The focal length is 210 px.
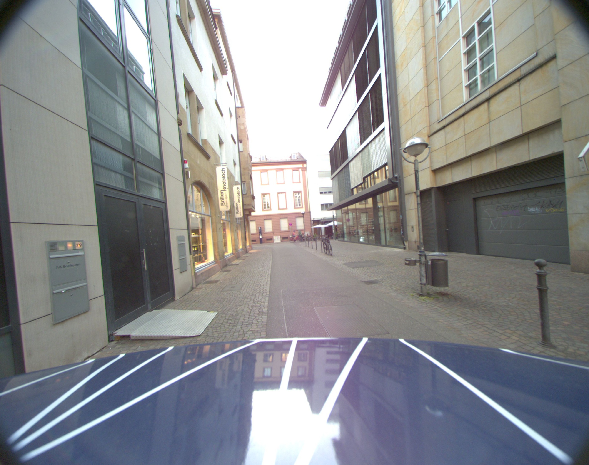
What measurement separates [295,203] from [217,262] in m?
27.2

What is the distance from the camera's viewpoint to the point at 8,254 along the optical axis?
2.03m

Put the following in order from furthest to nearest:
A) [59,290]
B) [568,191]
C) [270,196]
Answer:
[270,196], [568,191], [59,290]

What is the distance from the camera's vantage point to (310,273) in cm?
847

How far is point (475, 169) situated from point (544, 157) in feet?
6.45

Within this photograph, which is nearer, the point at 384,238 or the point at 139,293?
the point at 139,293

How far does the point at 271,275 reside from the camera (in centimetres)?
816

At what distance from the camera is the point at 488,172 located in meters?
7.16

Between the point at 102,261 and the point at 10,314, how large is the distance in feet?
3.82

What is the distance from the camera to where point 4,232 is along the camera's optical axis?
6.63 ft

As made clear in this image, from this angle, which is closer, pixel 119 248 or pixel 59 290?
pixel 59 290

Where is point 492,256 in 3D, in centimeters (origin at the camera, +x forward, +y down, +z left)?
(783, 83, -743)

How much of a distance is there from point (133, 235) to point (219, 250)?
597cm

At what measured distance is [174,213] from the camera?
17.8 feet

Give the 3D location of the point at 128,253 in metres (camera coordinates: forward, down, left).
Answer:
(3.61, 0.33, 2.92)

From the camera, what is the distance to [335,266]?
9.67 metres

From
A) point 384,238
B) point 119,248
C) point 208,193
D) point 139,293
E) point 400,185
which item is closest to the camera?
point 119,248

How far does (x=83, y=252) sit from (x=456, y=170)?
446 inches

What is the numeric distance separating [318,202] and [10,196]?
3493 cm

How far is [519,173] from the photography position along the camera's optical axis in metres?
6.63

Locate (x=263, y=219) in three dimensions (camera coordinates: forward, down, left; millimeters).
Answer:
(35103, -2648, 5435)

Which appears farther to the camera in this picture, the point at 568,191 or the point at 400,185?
the point at 400,185

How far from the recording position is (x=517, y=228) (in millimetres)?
6905
